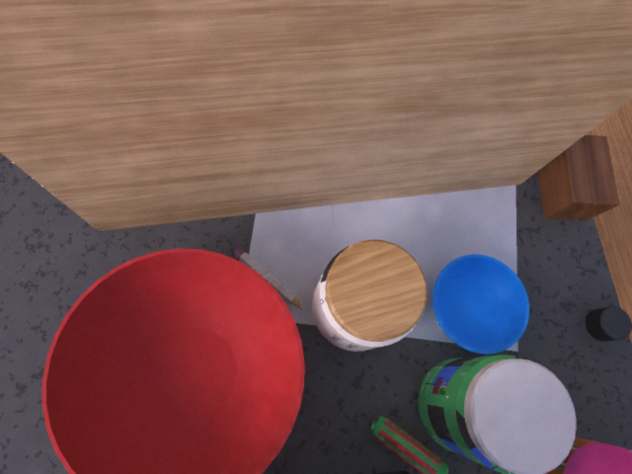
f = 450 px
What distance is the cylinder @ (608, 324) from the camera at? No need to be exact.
I'd estimate 43 centimeters.
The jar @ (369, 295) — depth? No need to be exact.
About 34 centimeters from the camera.
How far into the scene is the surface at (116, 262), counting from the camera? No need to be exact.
Depth: 43 centimeters.
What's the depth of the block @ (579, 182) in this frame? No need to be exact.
Somewhere near 44 centimeters.
